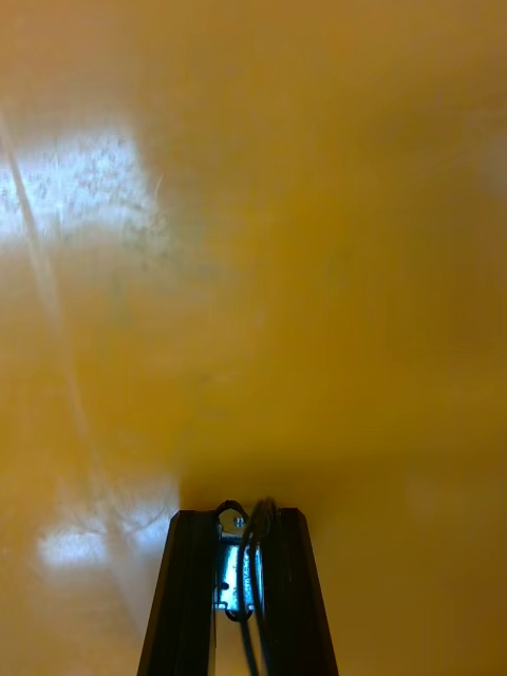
Q1. How long would a straight line from the spot at 201,44 to the spot at 52,491 be?
a) 104 mm
b) 461 mm
c) 219 mm
A1. a

Q2. How far off is the spot at 201,248 from whoever took this picture?
a) 54 mm
b) 86 mm
A2. b

Q3. I need to know: is the spot at 265,283 over 36 mm from the camera?
a) No
b) Yes
A3. b

Q4. For this image, determine the depth of the spot at 431,579.
a) 108 mm
b) 49 mm
A4. a

Q5. Who is nearer to the camera, the spot at 201,44 or the spot at 42,457?
a) the spot at 201,44
b) the spot at 42,457
A5. a

Q6. How far away from the viewer does the spot at 52,491 sit?
a) 159 mm
b) 101 mm
A6. b

Q7. What distance is there between the spot at 265,283 and the spot at 42,457?
a) 143 mm
b) 304 mm
c) 32 mm
d) 68 mm
A7. d

